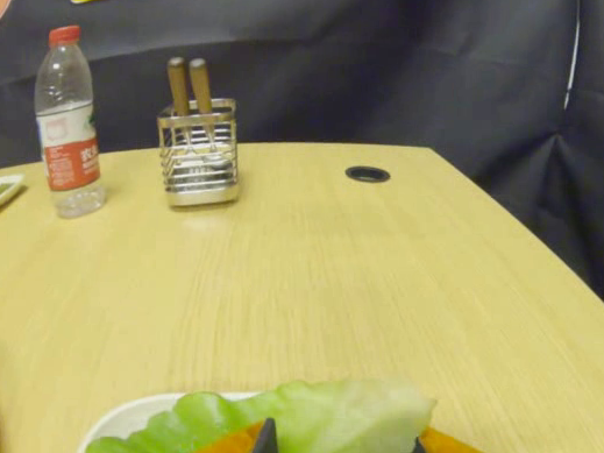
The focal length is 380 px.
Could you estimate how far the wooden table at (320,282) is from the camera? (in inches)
It's about 10.8 in away.

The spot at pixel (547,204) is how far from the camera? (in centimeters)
73.2 cm, roughly.

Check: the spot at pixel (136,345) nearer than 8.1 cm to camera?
no

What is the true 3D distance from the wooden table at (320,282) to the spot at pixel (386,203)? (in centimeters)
It comes to 18.3 cm.

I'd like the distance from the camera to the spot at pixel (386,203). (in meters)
It's roughly 0.418 m from the lens.

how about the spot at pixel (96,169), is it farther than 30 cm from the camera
yes

